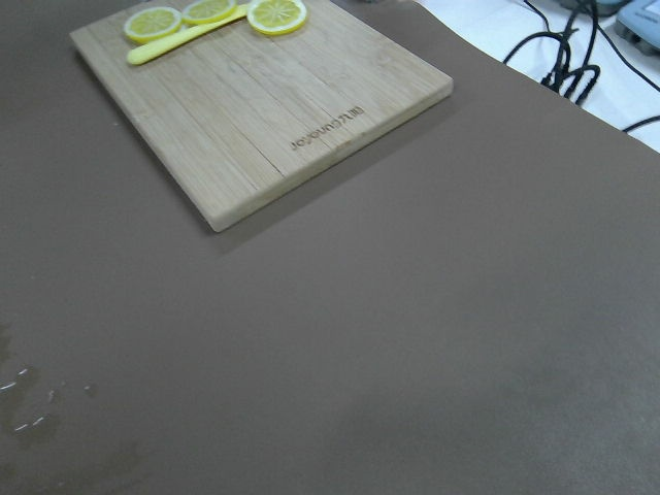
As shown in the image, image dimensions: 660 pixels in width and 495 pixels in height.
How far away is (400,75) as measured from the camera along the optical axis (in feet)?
1.366

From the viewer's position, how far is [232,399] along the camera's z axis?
0.284m

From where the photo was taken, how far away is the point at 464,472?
0.252 metres

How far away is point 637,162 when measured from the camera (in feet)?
1.187

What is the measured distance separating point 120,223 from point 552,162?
0.337m

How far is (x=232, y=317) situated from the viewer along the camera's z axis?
0.315 m

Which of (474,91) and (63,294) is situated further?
(474,91)

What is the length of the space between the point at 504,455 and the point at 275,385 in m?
0.133

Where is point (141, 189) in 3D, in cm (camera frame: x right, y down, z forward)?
(-15.4, -4.6, 38.7)

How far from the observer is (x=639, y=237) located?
325 mm

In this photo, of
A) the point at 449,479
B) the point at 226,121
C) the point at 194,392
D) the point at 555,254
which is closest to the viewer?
the point at 449,479

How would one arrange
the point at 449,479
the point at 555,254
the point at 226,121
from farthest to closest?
the point at 226,121 → the point at 555,254 → the point at 449,479

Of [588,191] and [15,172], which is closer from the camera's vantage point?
[588,191]

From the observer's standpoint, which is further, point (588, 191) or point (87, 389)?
point (588, 191)

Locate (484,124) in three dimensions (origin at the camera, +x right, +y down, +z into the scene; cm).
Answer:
(12.8, -10.2, 39.8)

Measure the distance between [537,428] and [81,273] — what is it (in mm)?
315

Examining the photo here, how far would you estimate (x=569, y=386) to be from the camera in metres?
0.273

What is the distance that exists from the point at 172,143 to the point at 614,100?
47.0 centimetres

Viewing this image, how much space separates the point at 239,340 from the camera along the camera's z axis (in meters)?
0.305

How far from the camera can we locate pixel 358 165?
0.382 metres

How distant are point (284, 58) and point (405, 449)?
351mm

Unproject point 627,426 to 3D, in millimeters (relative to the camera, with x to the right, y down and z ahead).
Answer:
(161, 98, 258)

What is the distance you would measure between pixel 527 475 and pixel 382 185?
0.216 meters
